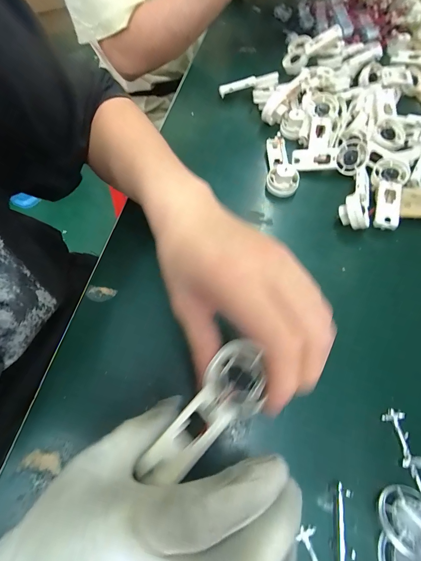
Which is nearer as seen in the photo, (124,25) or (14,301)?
(14,301)

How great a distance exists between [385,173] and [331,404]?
0.900 feet

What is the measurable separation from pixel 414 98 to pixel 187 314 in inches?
20.99

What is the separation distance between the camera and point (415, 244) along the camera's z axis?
0.32 m

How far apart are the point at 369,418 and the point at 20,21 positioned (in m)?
0.43

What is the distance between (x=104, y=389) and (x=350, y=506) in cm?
22.1

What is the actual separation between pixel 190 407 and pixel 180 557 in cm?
6.3

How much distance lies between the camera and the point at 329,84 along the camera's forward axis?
412 millimetres

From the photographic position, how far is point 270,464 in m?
0.13

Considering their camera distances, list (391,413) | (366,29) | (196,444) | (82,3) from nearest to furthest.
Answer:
(196,444), (391,413), (82,3), (366,29)

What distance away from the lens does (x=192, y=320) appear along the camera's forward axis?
18.2cm

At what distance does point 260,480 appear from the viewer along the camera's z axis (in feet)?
0.40

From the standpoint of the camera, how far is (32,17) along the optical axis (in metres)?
0.23

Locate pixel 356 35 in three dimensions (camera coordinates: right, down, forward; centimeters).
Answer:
(26.4, -44.2, 51.5)

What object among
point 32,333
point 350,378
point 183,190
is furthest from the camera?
point 32,333

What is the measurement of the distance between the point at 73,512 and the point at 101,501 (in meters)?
0.01

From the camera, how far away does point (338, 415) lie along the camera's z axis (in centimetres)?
24.6

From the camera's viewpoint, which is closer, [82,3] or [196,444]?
[196,444]

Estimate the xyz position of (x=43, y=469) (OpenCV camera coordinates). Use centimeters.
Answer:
(-12.9, 14.5, 21.9)

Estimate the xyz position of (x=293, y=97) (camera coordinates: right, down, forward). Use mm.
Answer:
(127, -282, 438)

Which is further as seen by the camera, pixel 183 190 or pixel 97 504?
pixel 183 190

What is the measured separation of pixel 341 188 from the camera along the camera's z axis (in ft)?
1.22

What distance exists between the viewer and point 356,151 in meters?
0.36
